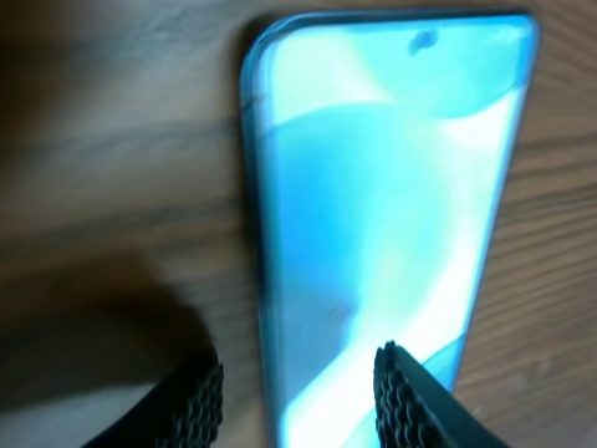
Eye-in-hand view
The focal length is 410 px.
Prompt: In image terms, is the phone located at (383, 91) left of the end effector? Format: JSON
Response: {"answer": false}

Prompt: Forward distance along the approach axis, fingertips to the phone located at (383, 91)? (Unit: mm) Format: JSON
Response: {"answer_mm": 17}

